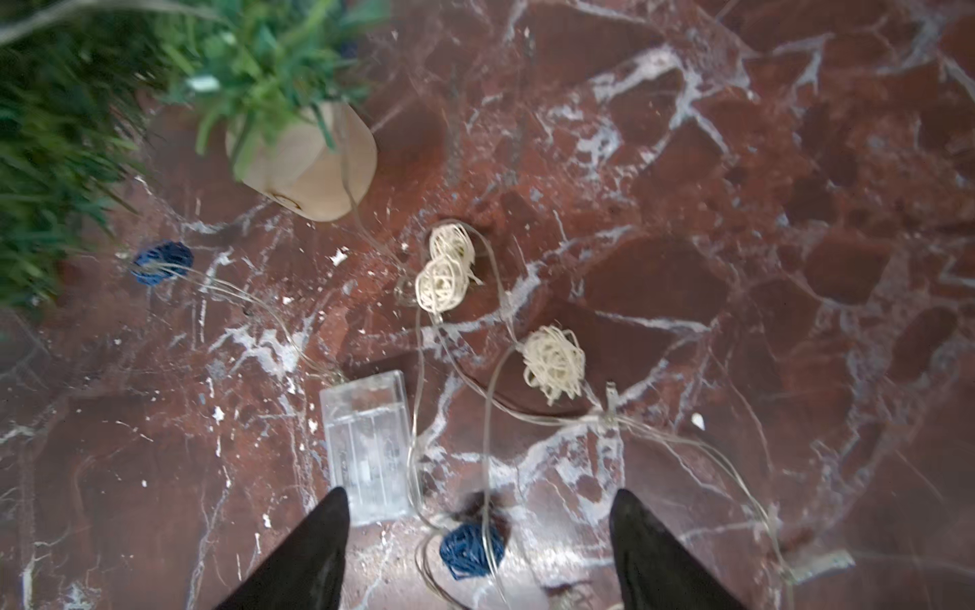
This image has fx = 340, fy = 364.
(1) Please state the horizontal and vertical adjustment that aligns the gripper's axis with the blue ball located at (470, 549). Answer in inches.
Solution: left by 0.2 in, down by 3.9 in
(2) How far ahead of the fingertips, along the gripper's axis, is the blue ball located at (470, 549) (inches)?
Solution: roughly 1.8 in
